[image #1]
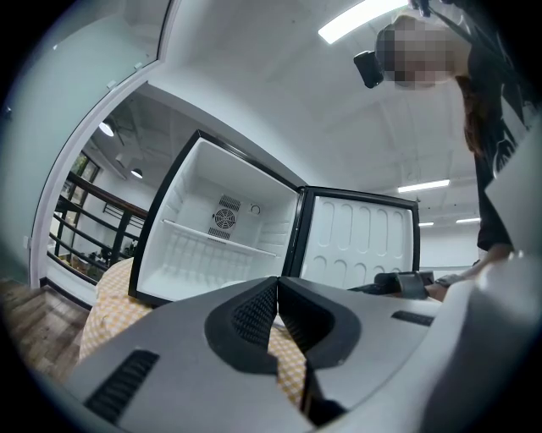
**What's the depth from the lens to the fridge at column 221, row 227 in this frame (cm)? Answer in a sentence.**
That's 49.8 centimeters.

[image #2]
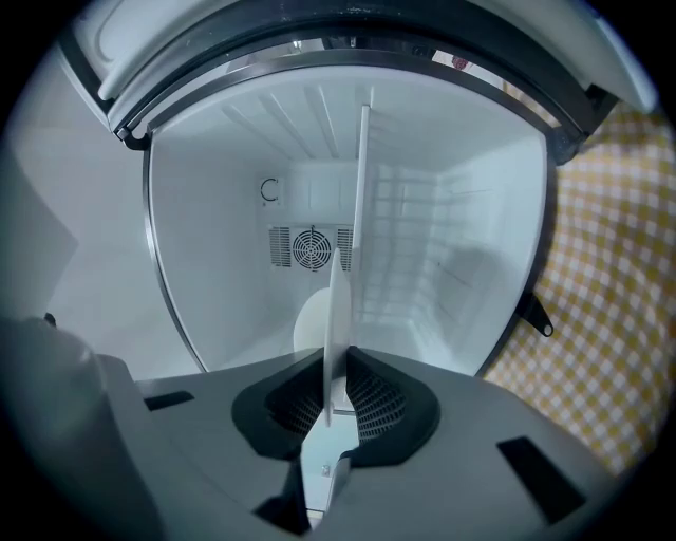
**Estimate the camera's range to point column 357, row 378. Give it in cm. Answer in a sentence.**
It's 8.9 centimeters away.

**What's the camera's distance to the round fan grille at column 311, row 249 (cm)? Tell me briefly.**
Close to 32.1 centimeters.

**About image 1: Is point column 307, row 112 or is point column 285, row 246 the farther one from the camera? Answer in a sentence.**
Point column 307, row 112 is further.

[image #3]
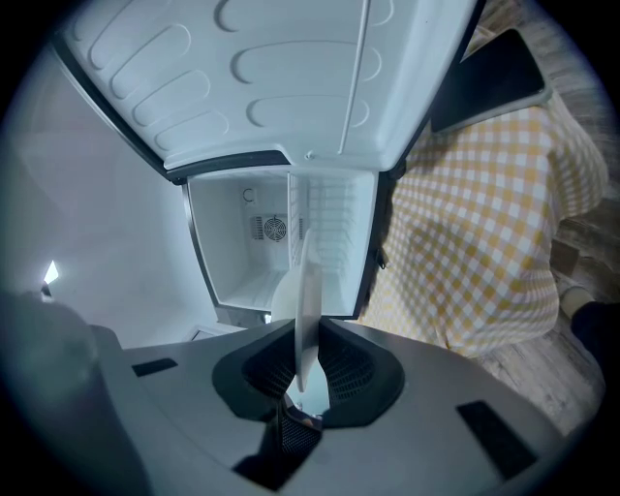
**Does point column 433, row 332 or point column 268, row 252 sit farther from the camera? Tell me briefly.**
point column 268, row 252

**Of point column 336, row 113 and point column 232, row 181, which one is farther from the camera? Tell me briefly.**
Looks like point column 232, row 181.

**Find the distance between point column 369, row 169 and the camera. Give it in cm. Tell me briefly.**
Looks like 15.7 centimeters.

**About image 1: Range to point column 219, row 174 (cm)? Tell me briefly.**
Depth: 43.9 centimeters.

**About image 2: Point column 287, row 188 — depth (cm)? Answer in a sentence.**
The camera is 28.8 centimeters from point column 287, row 188.

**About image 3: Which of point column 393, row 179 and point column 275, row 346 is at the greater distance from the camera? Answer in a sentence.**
I think point column 393, row 179.

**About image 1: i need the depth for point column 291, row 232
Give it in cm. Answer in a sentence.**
That's 43.0 centimeters.

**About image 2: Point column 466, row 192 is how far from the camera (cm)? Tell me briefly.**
Estimated at 18.7 centimeters.

